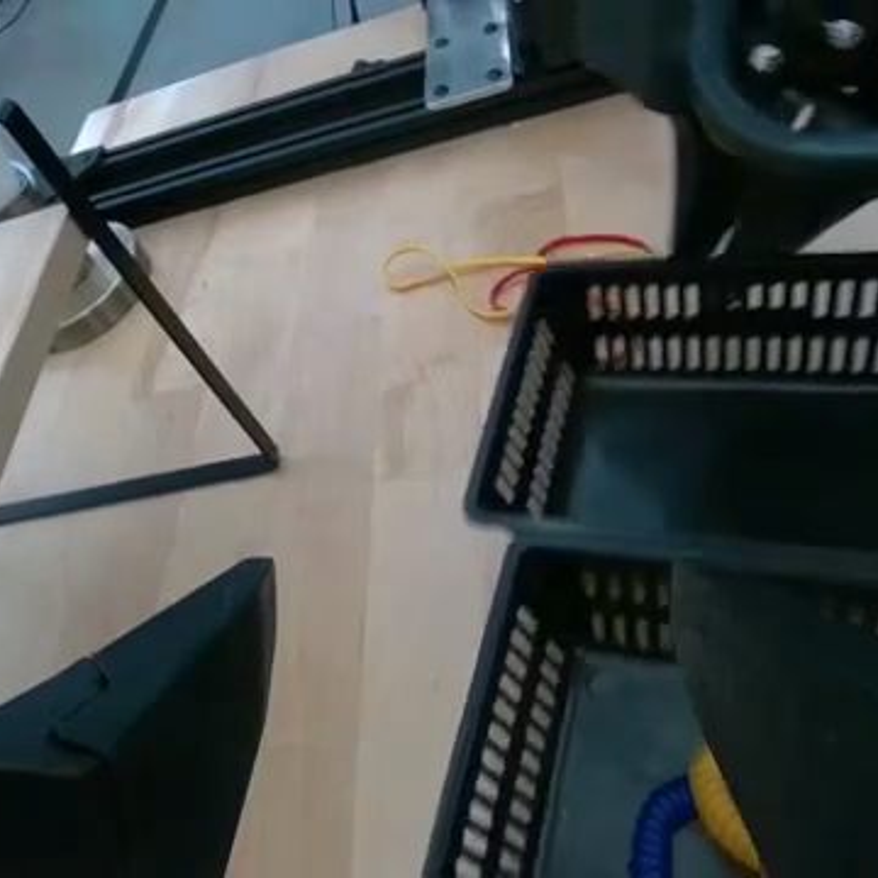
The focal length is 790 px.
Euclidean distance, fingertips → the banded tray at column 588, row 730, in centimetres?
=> 15.9 cm
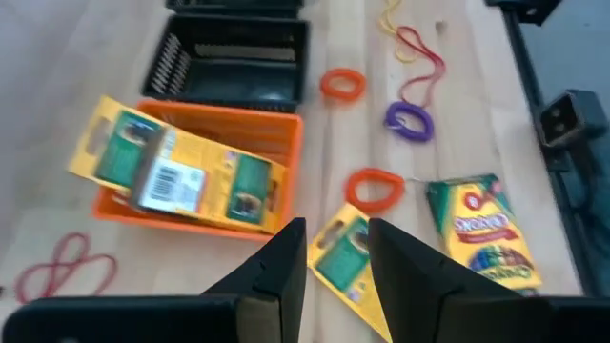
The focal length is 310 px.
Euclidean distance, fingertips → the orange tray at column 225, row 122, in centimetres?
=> 20.3 cm
